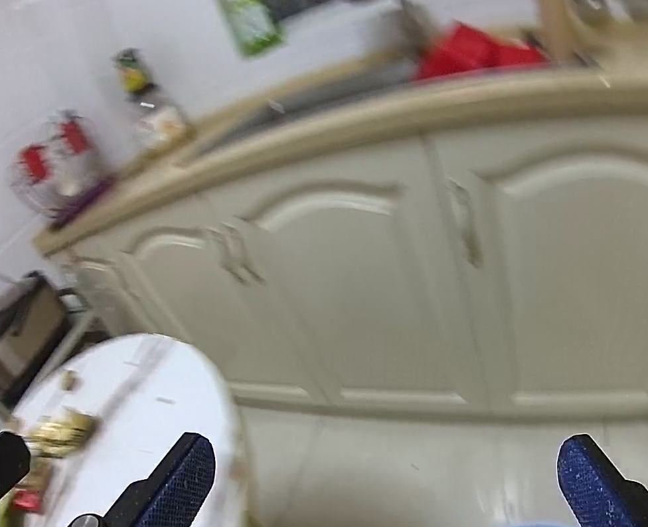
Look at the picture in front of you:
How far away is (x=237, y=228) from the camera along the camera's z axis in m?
0.735

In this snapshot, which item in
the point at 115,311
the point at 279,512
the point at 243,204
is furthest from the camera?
the point at 115,311

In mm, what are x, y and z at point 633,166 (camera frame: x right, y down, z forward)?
(382, -141, 403)

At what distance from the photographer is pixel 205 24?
1057 millimetres

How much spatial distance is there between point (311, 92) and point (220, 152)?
386 millimetres

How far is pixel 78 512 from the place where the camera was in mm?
266

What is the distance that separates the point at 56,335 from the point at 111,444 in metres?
0.768

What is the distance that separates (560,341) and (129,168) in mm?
1292

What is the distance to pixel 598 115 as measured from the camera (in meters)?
0.388

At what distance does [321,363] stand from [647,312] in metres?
0.685

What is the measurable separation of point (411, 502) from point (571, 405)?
0.418m

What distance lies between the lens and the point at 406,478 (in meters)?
0.846

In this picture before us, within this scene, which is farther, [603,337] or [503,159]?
[603,337]

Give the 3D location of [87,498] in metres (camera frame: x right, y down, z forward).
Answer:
(-0.221, 0.193, 0.277)

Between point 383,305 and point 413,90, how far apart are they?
1.232 feet

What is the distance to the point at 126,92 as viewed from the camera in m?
1.165

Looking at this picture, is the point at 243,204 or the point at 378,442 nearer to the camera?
the point at 243,204

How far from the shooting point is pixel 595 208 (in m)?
0.463

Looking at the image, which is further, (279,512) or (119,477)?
(279,512)

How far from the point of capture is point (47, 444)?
329 mm

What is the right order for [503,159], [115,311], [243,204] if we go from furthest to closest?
[115,311] > [243,204] > [503,159]

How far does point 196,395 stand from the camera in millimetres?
327

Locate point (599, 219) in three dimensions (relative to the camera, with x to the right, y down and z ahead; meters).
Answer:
(0.371, -0.073, 0.470)
